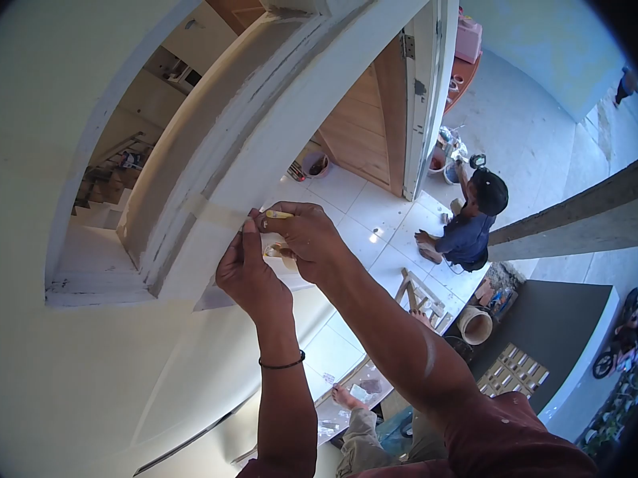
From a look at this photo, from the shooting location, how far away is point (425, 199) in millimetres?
2283

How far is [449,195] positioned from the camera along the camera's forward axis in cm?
233.2

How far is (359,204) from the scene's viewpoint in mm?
2446

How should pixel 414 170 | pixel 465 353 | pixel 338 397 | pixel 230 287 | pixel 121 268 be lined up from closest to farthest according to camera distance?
pixel 121 268 < pixel 230 287 < pixel 338 397 < pixel 414 170 < pixel 465 353

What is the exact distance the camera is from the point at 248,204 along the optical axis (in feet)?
0.915

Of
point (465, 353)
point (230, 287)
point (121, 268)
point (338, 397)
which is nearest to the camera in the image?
point (121, 268)

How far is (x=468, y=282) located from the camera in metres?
2.079

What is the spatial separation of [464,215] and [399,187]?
1021 mm

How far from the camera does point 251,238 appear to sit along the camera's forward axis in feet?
0.975

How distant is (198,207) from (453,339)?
112.87 inches

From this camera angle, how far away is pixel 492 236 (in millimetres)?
1760

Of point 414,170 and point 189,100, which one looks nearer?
point 189,100

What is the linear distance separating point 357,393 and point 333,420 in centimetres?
26.8

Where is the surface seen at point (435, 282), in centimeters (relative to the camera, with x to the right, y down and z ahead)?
(111.0, 40.6, 212.6)

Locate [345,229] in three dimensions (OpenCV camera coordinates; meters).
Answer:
(0.266, -0.096, 2.485)

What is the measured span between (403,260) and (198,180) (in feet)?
7.469

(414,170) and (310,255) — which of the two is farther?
(414,170)

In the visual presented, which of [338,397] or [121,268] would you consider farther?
[338,397]

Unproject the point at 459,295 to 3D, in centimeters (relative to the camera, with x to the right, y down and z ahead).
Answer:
(140.8, 54.9, 210.8)

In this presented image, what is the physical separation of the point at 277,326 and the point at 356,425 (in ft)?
3.116

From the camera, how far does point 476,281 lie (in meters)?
2.034

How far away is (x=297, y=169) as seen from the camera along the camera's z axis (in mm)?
2621

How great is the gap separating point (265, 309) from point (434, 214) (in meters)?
2.279
